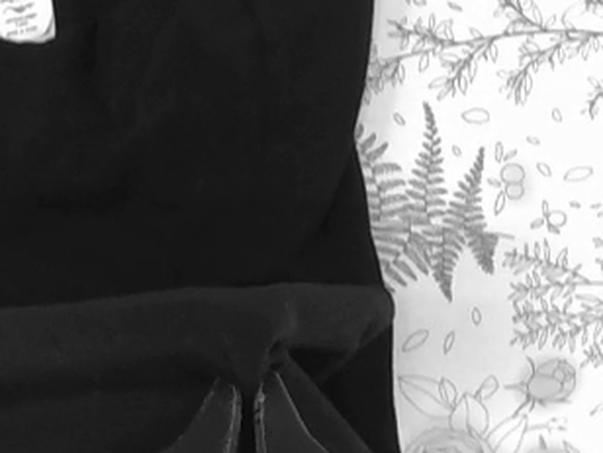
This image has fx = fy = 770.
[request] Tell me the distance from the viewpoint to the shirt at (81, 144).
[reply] about 12.5 inches
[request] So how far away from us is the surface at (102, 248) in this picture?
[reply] about 12.7 inches
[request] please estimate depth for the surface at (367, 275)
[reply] about 12.3 inches
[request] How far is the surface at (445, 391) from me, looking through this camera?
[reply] about 12.3 inches
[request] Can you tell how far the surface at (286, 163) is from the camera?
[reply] about 12.2 inches
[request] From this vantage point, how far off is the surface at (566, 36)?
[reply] about 12.0 inches
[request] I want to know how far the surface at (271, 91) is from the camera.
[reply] about 12.2 inches
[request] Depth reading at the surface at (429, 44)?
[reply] about 12.2 inches
